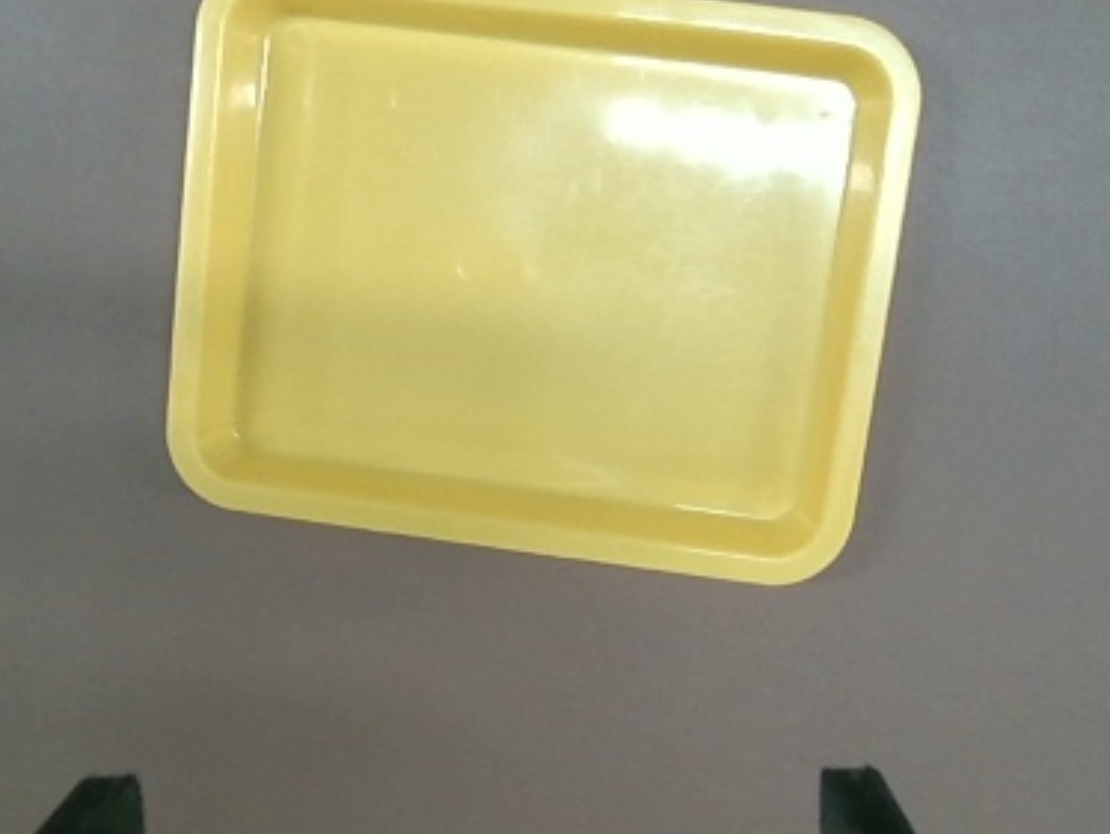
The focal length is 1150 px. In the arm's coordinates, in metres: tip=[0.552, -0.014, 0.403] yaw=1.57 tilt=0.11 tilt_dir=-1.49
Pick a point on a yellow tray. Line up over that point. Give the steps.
Yellow tray: at (535, 280)
Where the gripper would land: (616, 391)
Gap right in the picture: about -0.039 m
Gap up in the picture: about 0.055 m
Picture right, in the arm's axes = (cos(yaw), sin(yaw)) = (cos(1.57), sin(1.57)) = (0.001, 1.000)
Picture up, in the arm's axes = (-sin(yaw), cos(yaw)) = (-1.000, 0.001)
Move = gap right * picture right + gap up * picture up = -0.039 * (0.001, 1.000) + 0.055 * (-1.000, 0.001) = (-0.055, -0.039) m
Target = tip + move = (0.552, -0.014) + (-0.055, -0.039) = (0.497, -0.053) m
Distance to move = sqrt((-0.055)^2 + (-0.039)^2) = 0.067 m
Lined up already (within 0.02 m)? 0.067 >= 0.02, so no
